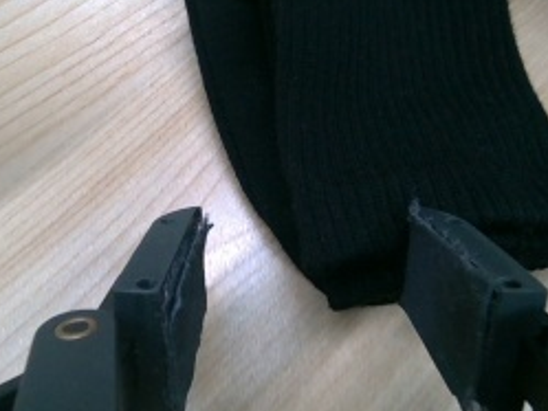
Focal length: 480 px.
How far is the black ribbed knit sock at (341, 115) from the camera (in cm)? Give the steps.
True span ≈ 8.4 cm
Edges: (224, 140), (526, 77)
Span in pixels = √((526 - 224)² + (140 - 77)²) = 309 px
Distance from the camera = focal length · true span / span in pixels = 480 · 8.4 / 309 = 13.0 cm
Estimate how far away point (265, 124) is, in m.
0.132
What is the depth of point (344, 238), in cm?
10.4
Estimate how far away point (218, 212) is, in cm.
13.4
